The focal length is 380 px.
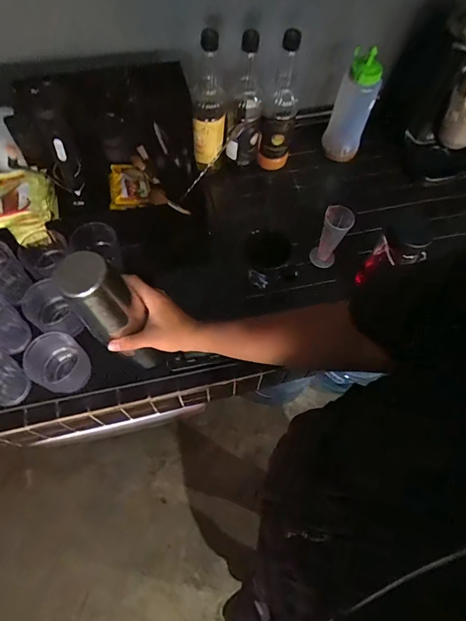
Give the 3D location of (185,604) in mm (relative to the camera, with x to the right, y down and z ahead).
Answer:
(-155, 963, 1242)

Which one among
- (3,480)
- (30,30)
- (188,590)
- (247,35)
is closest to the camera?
(247,35)

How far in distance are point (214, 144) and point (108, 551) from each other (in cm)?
130.7

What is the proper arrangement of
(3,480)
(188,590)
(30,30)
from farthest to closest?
(3,480) → (188,590) → (30,30)

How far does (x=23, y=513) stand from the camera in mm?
1366

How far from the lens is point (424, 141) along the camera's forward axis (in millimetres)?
892

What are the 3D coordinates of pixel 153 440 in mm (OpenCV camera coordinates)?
(-318, 516, 1511)

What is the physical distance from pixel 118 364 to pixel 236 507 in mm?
975

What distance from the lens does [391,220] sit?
87.4 cm

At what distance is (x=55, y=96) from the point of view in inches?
26.95

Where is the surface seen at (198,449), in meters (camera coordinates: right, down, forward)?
(-0.130, 0.522, 1.428)

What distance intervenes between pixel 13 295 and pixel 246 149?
1.845 ft

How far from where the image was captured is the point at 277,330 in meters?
0.481

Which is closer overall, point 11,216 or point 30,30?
point 11,216

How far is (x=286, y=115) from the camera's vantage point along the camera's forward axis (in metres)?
0.784

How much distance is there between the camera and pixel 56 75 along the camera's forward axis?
26.63 inches

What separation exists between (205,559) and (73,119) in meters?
1.363

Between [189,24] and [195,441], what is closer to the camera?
[189,24]

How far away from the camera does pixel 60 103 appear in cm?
69.0

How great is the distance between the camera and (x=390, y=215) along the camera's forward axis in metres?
0.875

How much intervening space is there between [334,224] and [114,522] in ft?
4.037

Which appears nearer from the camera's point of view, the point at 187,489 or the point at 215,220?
the point at 215,220

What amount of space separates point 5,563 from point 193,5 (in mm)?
1722
